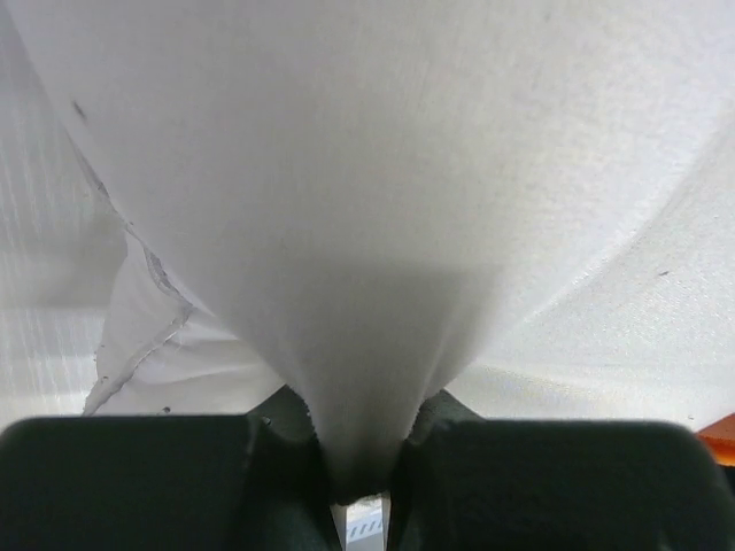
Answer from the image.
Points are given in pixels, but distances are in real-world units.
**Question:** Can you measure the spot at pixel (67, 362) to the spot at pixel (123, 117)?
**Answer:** 5.2 inches

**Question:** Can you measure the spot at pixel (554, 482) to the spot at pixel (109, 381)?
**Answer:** 10.4 inches

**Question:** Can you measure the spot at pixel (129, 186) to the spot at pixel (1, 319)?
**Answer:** 3.6 inches

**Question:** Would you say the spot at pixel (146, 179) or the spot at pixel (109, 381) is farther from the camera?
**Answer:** the spot at pixel (109, 381)

